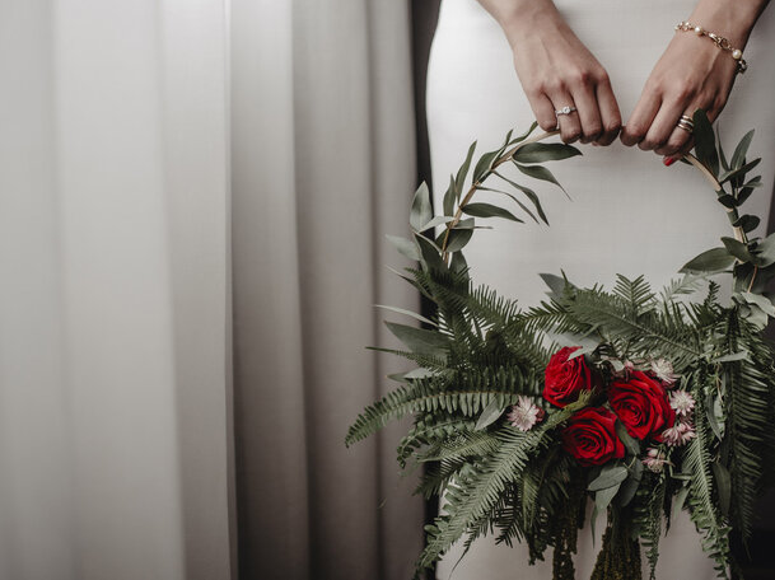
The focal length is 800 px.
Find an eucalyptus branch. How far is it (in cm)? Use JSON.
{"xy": [481, 181], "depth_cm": 65.4}
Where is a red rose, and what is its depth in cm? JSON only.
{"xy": [592, 436], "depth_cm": 56.4}
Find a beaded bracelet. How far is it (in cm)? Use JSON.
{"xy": [717, 42], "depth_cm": 65.7}
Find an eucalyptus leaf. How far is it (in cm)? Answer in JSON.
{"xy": [544, 153], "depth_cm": 65.2}
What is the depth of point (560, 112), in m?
0.661
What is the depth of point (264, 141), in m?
0.841
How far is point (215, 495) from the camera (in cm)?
72.6
